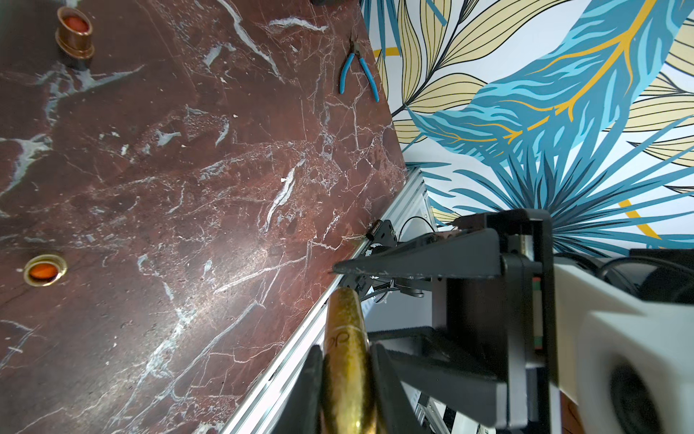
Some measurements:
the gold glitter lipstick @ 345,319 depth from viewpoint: 104 mm
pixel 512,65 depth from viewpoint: 465 mm
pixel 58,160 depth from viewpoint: 207 mm
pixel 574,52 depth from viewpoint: 410 mm
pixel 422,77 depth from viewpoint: 571 mm
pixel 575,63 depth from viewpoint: 417 mm
